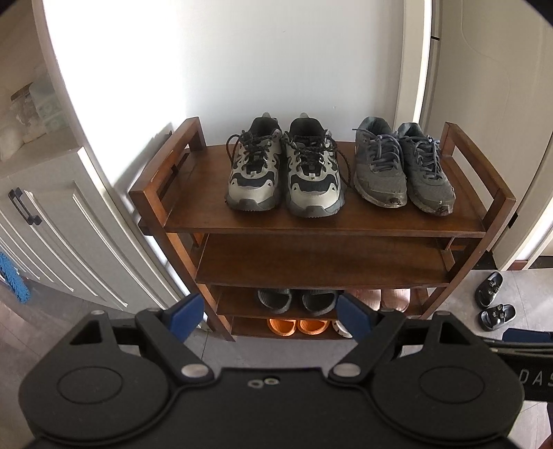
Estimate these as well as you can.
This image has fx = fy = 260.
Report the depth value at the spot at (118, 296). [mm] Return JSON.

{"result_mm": 856}

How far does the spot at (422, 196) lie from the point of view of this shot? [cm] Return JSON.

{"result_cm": 38.8}

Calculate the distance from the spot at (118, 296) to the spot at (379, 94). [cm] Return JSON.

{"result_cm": 111.7}

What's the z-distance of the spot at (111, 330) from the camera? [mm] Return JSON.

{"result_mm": 74}

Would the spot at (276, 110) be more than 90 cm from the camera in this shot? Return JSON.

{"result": false}

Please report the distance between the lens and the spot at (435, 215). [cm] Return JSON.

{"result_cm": 40.2}

